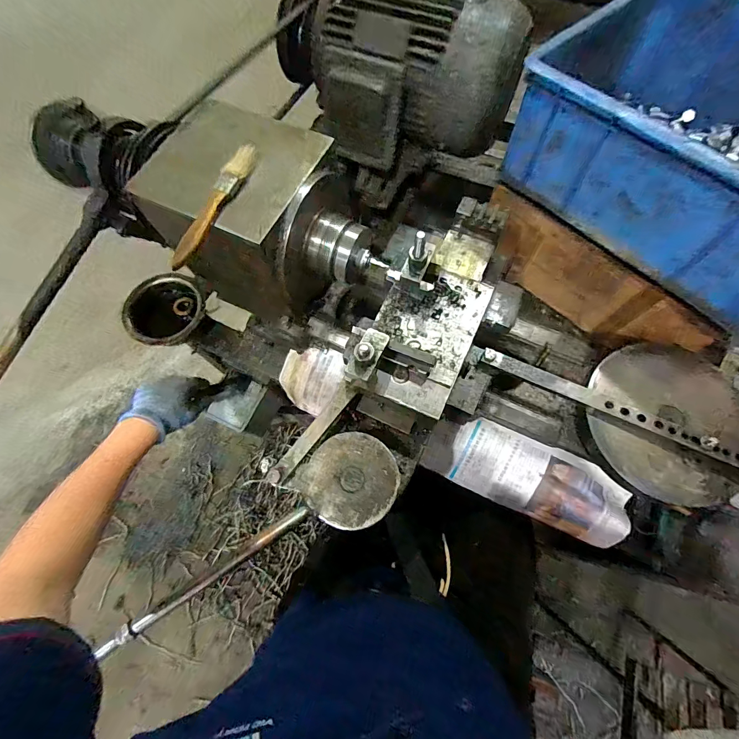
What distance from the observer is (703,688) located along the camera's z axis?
516mm

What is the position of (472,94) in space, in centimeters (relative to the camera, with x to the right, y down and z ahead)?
(14.1, -37.5, 50.1)

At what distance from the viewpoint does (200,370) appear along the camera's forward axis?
1.439 m

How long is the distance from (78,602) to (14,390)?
0.749 metres

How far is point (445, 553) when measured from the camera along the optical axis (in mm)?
519

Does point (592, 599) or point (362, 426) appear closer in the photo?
point (362, 426)

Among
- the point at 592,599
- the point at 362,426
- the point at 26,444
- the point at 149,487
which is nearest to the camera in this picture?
the point at 362,426

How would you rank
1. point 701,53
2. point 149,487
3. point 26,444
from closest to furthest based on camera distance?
point 701,53
point 149,487
point 26,444

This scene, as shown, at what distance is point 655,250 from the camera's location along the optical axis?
16.91 inches

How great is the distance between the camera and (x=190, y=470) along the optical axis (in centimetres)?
127.4

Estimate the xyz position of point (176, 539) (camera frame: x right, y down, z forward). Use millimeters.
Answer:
(-630, 556, 1201)

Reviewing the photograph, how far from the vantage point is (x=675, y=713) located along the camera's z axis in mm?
500

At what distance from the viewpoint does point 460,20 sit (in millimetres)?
489

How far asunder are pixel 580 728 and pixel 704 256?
4.114 feet

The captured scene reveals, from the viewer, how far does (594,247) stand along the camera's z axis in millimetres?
499

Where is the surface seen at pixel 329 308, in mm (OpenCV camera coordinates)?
(-59, -90, 548)

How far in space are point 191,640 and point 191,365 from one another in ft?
2.974

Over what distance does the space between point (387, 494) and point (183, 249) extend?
1.036ft

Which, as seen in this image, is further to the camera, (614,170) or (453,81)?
(453,81)

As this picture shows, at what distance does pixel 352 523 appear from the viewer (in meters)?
0.382

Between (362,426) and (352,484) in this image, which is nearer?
(352,484)

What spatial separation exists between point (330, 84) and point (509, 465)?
1.951ft

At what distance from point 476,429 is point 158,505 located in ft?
3.850
